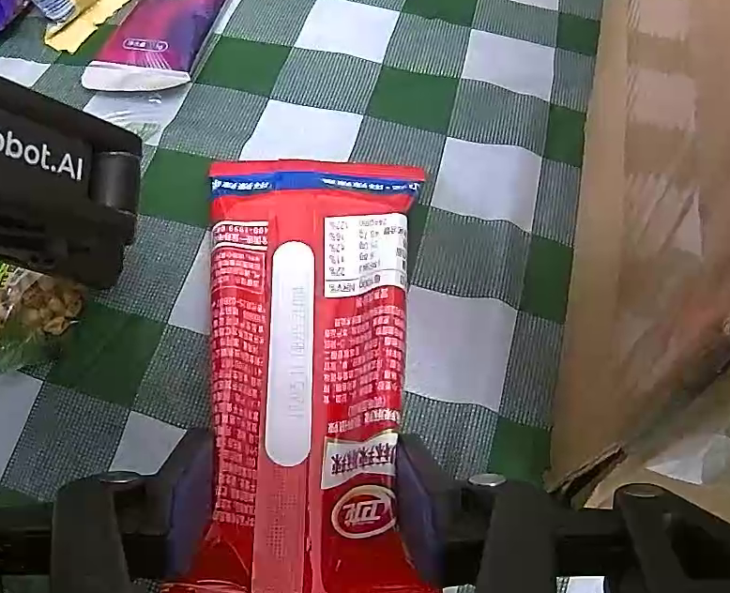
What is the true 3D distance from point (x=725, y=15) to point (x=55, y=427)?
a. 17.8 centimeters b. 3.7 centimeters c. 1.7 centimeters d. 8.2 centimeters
a
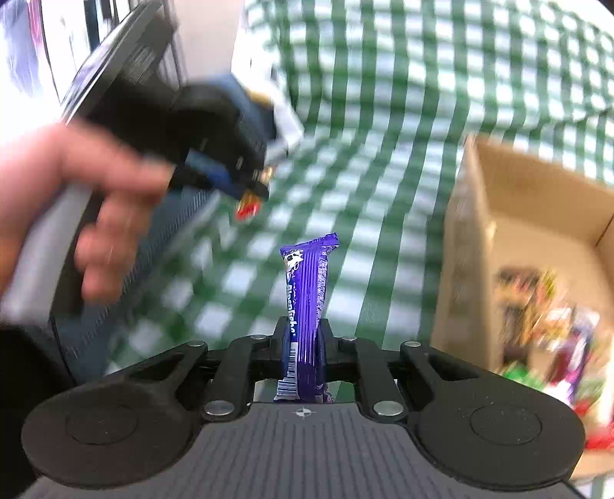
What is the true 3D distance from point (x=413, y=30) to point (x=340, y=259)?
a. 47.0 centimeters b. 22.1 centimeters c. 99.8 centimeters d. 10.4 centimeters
a
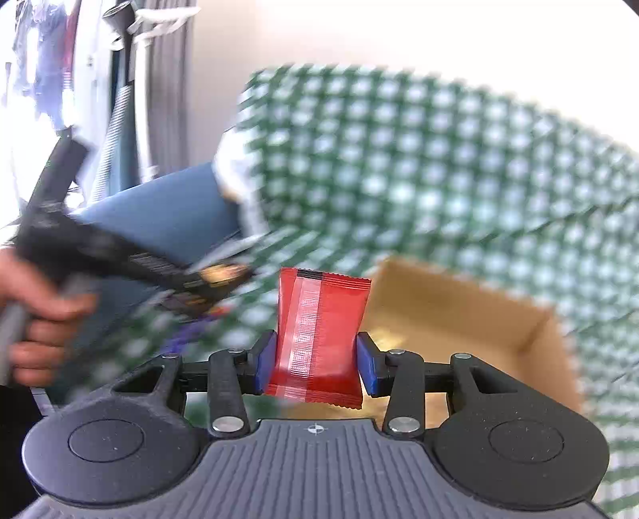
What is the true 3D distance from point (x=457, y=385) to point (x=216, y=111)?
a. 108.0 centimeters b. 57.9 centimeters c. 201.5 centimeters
a
